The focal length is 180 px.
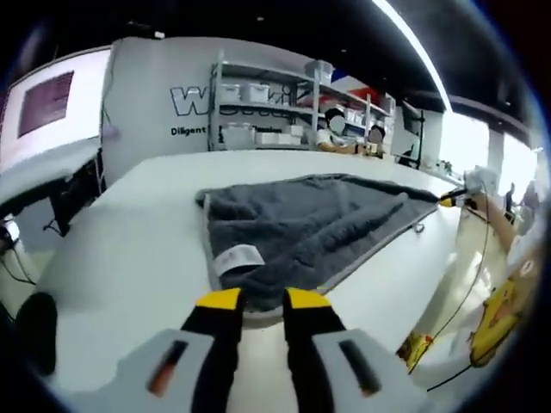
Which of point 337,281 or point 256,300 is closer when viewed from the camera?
point 256,300

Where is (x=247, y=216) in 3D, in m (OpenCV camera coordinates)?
(-0.031, 0.015, 0.259)

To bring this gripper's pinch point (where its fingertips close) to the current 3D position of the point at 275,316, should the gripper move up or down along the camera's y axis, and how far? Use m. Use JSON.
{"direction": "down", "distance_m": 0.039}

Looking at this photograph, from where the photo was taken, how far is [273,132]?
2990 mm

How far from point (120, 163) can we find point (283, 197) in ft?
8.928

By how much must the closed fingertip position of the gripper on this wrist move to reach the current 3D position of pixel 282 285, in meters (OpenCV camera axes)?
(0.015, 0.021, 0.028)

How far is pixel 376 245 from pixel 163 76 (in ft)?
9.825

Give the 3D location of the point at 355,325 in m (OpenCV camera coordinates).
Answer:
(0.073, 0.101, 0.115)

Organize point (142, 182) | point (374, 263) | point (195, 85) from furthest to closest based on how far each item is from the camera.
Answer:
point (195, 85)
point (142, 182)
point (374, 263)

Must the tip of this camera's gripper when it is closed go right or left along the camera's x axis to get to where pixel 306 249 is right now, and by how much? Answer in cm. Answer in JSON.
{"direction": "right", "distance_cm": 4.3}

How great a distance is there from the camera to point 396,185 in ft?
1.524

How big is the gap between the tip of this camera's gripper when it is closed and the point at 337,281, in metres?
0.087

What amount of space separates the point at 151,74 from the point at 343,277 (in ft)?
9.921

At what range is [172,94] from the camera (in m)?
1.976

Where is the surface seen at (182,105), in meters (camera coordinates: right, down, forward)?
(-1.266, -1.472, 2.133)

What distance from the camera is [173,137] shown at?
89.12 inches

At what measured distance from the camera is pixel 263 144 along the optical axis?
7.807ft

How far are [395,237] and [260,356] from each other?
267 millimetres

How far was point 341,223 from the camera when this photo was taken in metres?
0.228

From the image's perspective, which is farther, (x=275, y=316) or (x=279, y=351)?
(x=275, y=316)

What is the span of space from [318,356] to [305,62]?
397.8 centimetres

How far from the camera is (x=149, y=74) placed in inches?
63.87

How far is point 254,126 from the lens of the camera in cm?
279.5

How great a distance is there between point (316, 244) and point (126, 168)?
2844 millimetres

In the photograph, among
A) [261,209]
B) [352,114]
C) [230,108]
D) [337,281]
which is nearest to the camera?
[337,281]

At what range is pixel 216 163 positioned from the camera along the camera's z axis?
0.733 meters

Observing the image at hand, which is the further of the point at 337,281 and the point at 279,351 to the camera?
the point at 337,281
